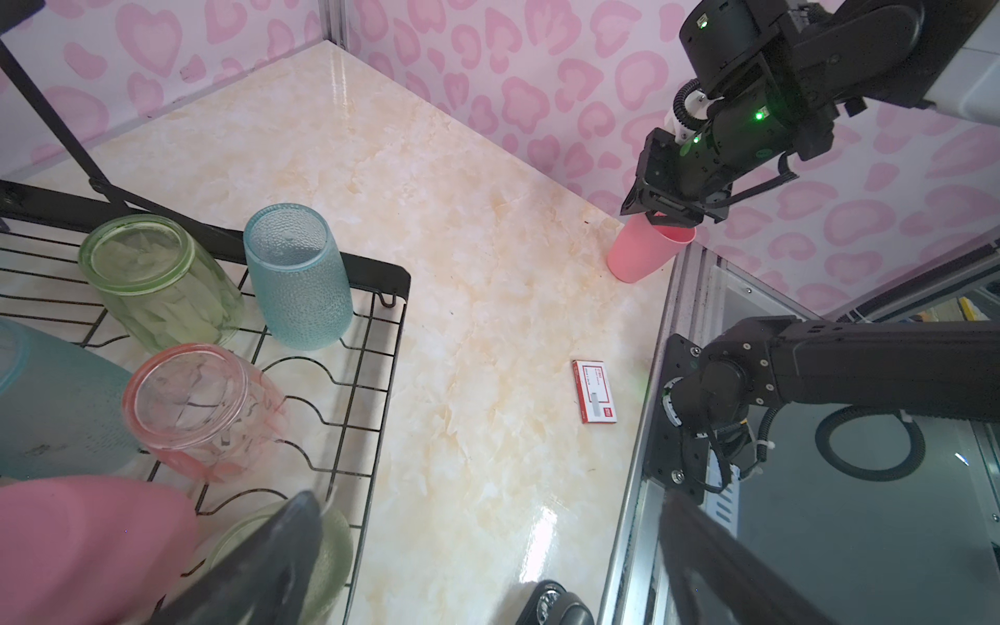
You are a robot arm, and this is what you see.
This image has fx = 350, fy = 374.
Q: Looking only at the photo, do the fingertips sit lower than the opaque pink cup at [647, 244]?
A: Yep.
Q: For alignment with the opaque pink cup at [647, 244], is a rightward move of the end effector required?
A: yep
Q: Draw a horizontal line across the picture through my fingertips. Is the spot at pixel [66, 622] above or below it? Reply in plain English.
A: The spot at pixel [66, 622] appears below the fingertips in the picture.
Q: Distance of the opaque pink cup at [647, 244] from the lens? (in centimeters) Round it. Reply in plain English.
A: It's roughly 46cm from the lens.
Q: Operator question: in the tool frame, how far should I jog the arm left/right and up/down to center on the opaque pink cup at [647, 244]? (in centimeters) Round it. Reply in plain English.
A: Go 21cm to the right and 5cm down.
